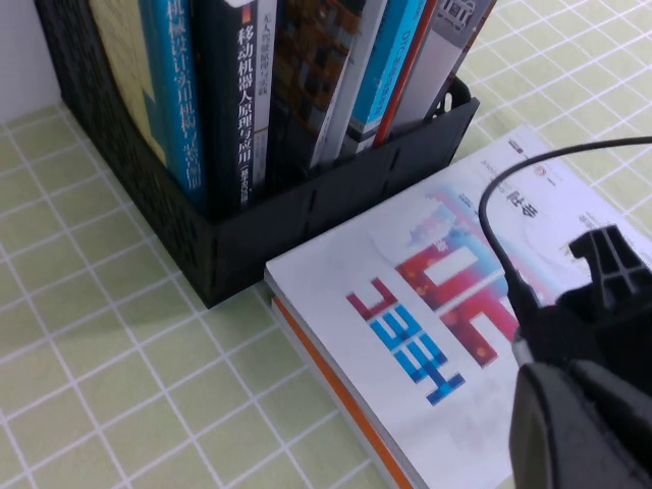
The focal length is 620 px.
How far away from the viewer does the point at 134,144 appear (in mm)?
453

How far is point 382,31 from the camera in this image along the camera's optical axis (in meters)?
0.378

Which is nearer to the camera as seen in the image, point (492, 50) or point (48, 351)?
point (48, 351)

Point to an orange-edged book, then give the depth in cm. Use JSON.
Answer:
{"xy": [336, 391], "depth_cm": 45.2}

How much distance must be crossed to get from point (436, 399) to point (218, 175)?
21.9 centimetres

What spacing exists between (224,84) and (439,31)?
208mm

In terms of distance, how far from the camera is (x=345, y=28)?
0.363 m

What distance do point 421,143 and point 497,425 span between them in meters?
0.223

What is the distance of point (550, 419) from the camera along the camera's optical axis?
0.092 metres

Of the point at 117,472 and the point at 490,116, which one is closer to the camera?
the point at 117,472

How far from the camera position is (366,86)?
413 mm

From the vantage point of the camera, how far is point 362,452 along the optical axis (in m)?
0.439

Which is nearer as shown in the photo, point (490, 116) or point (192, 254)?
point (192, 254)

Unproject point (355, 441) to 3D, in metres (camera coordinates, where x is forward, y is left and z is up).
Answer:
(0.442, -0.019, -0.136)

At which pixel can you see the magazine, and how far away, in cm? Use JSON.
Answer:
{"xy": [448, 307], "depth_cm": 48.5}

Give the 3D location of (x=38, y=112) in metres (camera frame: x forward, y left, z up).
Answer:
(0.581, 0.270, 0.128)

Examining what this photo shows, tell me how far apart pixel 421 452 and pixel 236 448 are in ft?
0.415

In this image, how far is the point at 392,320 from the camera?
0.468 m

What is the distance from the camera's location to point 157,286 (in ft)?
1.616
